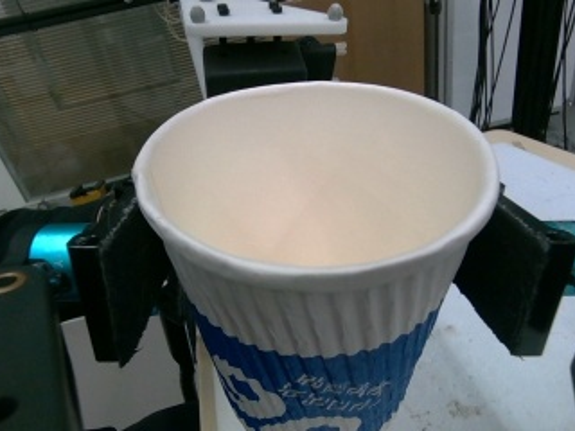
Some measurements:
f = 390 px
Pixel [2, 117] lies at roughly 215 cm from the camera.
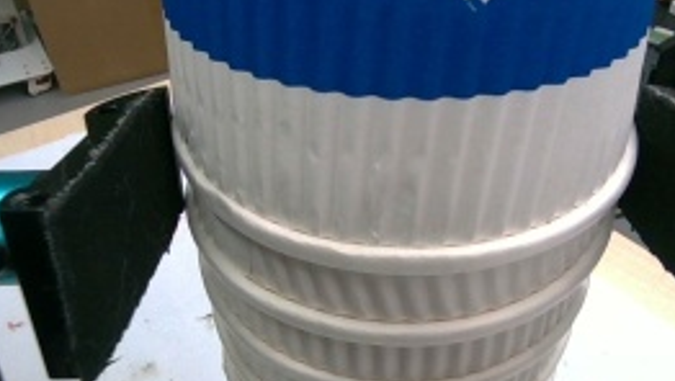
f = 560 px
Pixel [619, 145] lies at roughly 7 cm from the camera.
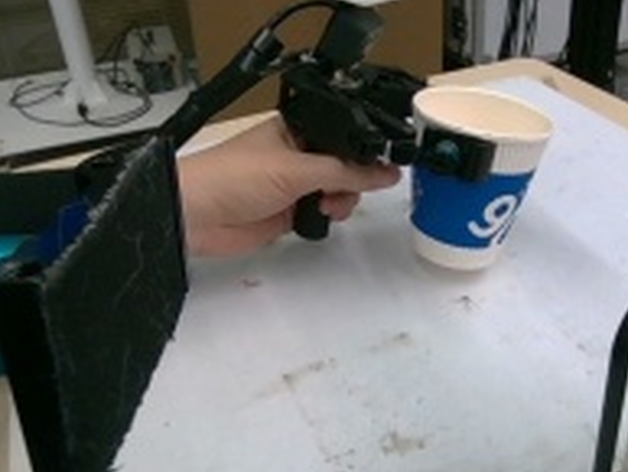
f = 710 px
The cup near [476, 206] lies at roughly 40 cm from the camera.
